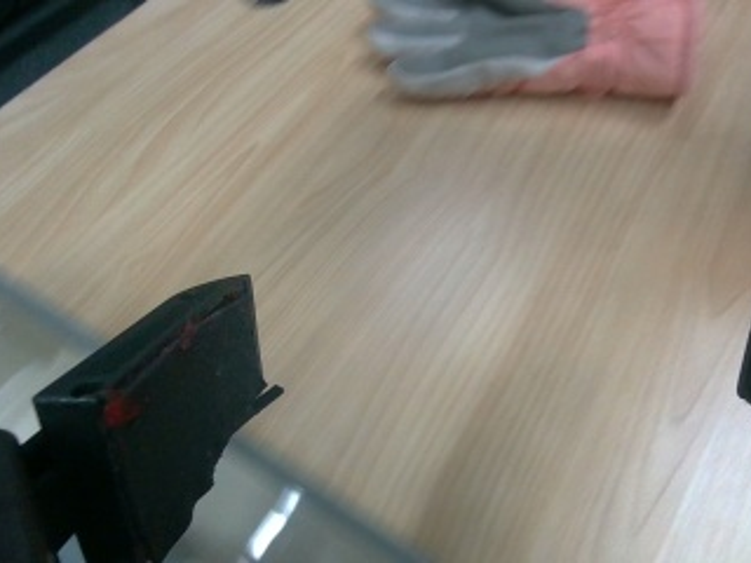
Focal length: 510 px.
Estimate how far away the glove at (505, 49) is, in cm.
30.7
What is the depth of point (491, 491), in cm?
21.4
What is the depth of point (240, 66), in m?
0.364
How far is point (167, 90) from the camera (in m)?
0.356
